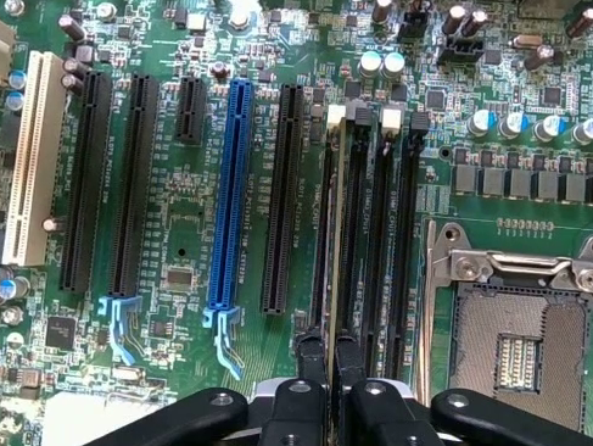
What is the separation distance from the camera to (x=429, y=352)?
186mm

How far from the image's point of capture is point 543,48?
0.18 m

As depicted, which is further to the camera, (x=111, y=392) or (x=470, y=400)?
(x=111, y=392)

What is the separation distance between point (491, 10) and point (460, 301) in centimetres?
11.9

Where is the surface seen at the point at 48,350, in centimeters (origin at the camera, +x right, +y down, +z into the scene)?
(-10.3, 5.3, 19.7)

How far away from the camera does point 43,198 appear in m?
0.19

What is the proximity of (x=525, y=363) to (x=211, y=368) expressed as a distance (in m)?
0.12

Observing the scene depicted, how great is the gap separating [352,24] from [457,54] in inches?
1.74

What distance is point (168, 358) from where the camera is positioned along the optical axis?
7.63 inches

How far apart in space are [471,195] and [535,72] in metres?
0.06

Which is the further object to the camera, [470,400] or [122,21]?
[122,21]

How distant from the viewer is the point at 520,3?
19.3 centimetres

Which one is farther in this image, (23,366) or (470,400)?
(23,366)

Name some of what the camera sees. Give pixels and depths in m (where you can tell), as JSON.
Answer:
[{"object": "glossy green motherboard", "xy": [264, 53], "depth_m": 0.200}, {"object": "square metal-framed processor socket", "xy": [514, 330], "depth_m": 0.186}, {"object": "ram", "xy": [335, 257]}]

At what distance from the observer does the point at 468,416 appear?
96 millimetres

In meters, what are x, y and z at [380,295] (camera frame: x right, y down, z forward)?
(0.033, 0.028, 0.189)

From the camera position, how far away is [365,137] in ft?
0.61

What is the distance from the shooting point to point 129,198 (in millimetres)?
191
